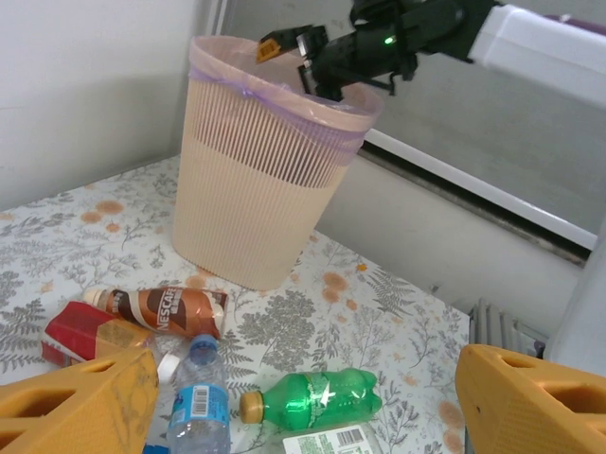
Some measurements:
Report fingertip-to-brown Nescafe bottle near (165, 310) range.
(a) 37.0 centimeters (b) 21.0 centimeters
a
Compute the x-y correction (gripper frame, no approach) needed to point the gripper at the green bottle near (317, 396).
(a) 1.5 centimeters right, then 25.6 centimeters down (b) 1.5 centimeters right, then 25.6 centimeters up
a
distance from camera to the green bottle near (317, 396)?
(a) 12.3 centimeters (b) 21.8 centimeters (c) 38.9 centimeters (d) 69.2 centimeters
c
